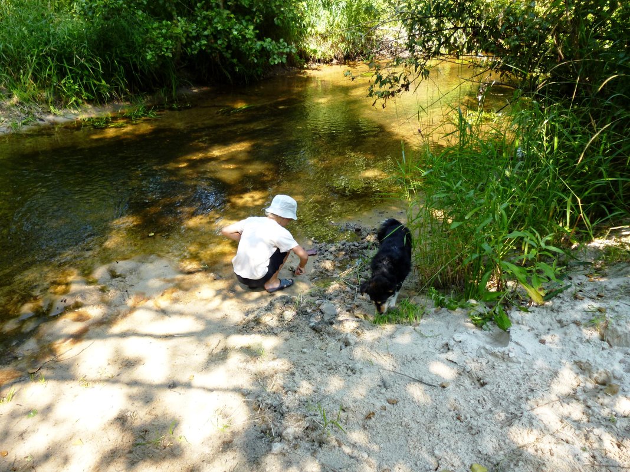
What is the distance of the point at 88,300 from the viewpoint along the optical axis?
4215 millimetres

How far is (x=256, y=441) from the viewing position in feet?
8.54

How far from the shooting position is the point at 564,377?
264 cm

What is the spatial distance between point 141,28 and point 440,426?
10.3 m

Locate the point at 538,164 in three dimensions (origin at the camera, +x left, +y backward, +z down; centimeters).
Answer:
(-198, -383, -63)

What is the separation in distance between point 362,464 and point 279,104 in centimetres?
924

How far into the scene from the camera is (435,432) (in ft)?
8.21

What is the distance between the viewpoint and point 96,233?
17.6 ft

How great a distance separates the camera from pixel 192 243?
5195mm

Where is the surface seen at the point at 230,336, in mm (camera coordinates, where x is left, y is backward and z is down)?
(698, -3594, 832)

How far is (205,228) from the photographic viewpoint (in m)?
5.50

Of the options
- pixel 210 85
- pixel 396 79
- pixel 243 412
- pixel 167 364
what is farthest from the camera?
pixel 210 85

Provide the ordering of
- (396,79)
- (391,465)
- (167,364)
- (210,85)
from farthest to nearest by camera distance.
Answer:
1. (210,85)
2. (396,79)
3. (167,364)
4. (391,465)

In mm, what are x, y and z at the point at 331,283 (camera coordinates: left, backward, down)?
(-161, -4305, 469)

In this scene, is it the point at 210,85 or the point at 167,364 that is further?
the point at 210,85

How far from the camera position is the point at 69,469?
8.32 ft

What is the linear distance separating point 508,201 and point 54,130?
29.0 ft

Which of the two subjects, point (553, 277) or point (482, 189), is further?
point (482, 189)

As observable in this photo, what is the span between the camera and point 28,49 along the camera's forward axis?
9.09m

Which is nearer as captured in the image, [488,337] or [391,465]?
[391,465]

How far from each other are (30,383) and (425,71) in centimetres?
481

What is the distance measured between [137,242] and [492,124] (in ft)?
14.5

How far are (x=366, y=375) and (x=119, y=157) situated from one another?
20.8 ft
